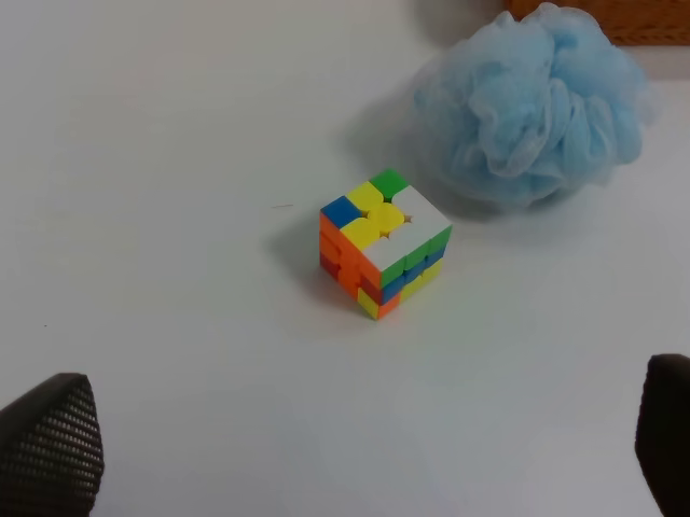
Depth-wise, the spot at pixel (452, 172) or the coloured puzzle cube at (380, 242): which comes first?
coloured puzzle cube at (380, 242)

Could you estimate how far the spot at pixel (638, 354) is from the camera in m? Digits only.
0.306

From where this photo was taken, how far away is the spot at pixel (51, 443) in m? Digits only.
0.104

